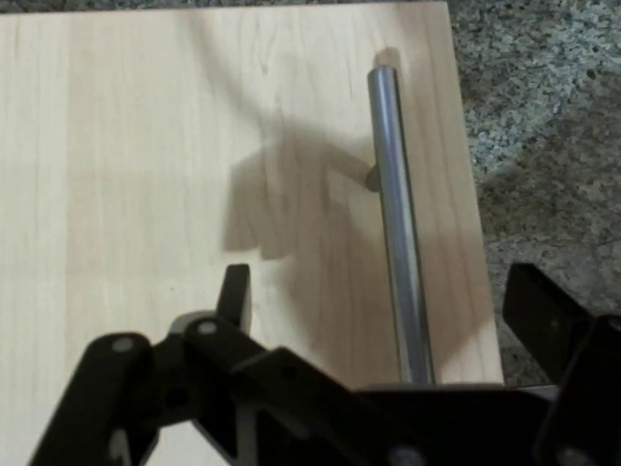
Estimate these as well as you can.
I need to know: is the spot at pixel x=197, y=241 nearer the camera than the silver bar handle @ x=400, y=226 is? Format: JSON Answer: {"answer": false}
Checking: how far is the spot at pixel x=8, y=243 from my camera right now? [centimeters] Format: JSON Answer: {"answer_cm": 18.9}
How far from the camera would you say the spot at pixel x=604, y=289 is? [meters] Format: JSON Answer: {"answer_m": 0.505}
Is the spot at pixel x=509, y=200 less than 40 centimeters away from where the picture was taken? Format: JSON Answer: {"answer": false}
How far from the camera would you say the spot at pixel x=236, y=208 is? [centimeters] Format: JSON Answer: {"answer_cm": 20.1}
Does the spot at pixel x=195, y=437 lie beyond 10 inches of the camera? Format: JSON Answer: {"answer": false}
